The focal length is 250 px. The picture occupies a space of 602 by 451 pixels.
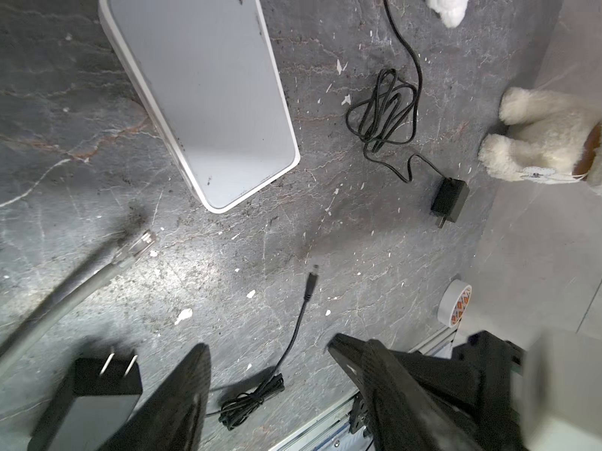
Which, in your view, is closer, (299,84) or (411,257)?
(299,84)

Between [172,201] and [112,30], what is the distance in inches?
3.11

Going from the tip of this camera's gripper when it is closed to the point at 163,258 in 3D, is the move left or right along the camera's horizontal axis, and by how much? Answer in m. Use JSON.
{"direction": "left", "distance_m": 0.079}

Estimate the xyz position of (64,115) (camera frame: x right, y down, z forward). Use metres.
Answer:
(-0.106, -0.046, 0.105)

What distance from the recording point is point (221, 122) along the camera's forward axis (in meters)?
0.128

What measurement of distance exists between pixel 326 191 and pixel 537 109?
39.8 centimetres

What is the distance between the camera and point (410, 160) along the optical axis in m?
0.271

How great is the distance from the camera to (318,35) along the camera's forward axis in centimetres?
17.2

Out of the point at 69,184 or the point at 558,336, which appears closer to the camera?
the point at 558,336

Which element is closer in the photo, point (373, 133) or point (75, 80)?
point (75, 80)

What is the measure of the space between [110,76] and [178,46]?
3.7 centimetres

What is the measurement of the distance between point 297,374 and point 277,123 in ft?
0.826

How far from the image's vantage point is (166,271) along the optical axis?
156 millimetres

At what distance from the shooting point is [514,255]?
58.3 centimetres

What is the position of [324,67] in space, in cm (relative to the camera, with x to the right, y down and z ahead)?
(1.7, -11.0, 18.4)

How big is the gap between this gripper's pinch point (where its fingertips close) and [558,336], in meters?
0.093

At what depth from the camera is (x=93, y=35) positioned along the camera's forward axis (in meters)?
0.102

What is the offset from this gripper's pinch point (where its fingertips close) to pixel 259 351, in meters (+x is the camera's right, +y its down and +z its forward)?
(-0.032, 0.061, 0.139)

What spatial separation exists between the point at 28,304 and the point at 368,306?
1.059 feet

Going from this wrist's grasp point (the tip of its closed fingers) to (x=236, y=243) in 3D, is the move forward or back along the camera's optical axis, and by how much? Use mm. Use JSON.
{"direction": "forward", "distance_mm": 86}

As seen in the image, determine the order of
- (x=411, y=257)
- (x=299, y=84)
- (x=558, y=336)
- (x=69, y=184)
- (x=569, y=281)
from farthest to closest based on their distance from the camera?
(x=569, y=281), (x=411, y=257), (x=299, y=84), (x=69, y=184), (x=558, y=336)

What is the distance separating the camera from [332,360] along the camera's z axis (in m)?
0.325

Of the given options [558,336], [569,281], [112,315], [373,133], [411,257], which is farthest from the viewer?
[569,281]

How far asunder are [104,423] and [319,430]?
0.306 metres

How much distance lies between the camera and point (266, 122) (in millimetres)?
144

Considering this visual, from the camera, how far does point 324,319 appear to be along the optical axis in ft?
0.942

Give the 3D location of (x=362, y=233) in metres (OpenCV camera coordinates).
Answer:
(0.066, 0.008, 0.282)
